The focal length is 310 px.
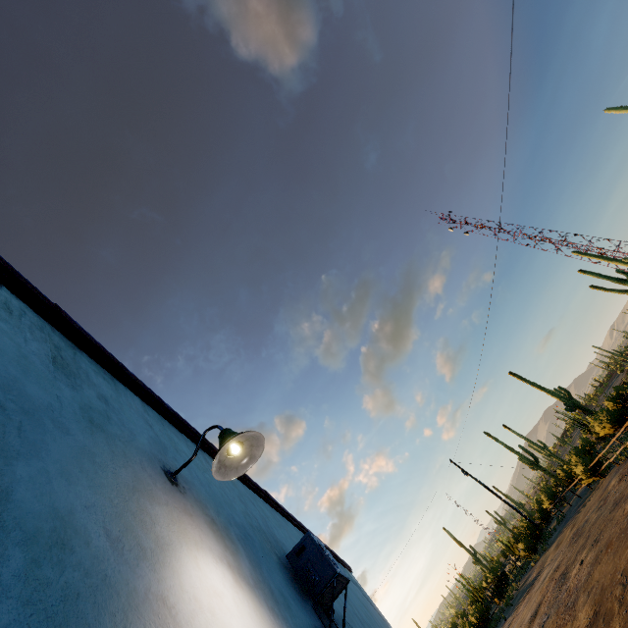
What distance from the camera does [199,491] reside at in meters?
2.91

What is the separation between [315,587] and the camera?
3.52 m

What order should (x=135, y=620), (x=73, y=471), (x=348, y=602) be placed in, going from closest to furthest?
(x=135, y=620), (x=73, y=471), (x=348, y=602)

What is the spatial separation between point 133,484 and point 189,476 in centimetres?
117

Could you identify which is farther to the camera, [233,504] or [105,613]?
[233,504]

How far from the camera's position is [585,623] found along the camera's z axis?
6750 millimetres

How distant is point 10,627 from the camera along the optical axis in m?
0.80

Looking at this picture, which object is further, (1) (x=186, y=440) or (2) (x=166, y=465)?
(1) (x=186, y=440)

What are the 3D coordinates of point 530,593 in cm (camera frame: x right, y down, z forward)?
(1205, 1554, 1748)

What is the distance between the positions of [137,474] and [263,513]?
343cm

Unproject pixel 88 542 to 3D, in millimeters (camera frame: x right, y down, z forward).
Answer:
(-894, 906, 1247)

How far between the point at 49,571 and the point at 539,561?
104ft

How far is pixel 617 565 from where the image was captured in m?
7.07

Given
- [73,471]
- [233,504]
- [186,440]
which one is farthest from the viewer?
[186,440]

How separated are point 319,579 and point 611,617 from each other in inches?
259

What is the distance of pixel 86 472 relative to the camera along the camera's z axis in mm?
1570

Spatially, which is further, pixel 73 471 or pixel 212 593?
pixel 212 593

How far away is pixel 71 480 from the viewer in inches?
56.0

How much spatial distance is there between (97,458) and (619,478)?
65.4ft

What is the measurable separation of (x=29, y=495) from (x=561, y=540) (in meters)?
27.8

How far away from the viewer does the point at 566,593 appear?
31.7 feet

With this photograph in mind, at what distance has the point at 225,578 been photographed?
207cm

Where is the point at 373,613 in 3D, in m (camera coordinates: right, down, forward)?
(1.52, 7.68, 8.05)
